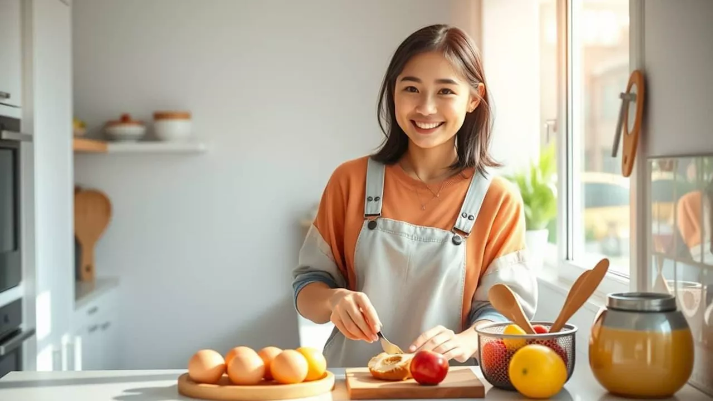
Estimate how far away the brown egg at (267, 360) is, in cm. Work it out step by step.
Opposite edges: (276, 346), (265, 379)
Actual size ≈ 5.3 cm
Size in the image = √((276 − 265)² + (379 − 346)²) = 35 px
Focal length ≈ 860 px
Distance = focal length × actual size ÷ size in the image = 860 × 5.3 ÷ 35 = 130.2 cm
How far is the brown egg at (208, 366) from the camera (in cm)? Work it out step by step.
Opposite edges: (187, 366), (225, 366)
Actual size ≈ 5.7 cm
Size in the image = 225 − 187 = 38 px
Distance = focal length × actual size ÷ size in the image = 860 × 5.7 ÷ 38 = 129.0 cm
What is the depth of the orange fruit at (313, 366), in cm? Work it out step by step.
Opposite edges: (308, 346), (317, 380)
Actual size ≈ 5.2 cm
Size in the image = √((317 − 308)² + (380 − 346)²) = 35 px
Distance = focal length × actual size ÷ size in the image = 860 × 5.2 ÷ 35 = 127.8 cm
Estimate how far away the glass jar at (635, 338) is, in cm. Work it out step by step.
Opposite edges: (588, 344), (693, 344)
Actual size ≈ 15.4 cm
Size in the image = 693 − 588 = 105 px
Distance = focal length × actual size ÷ size in the image = 860 × 15.4 ÷ 105 = 126.1 cm
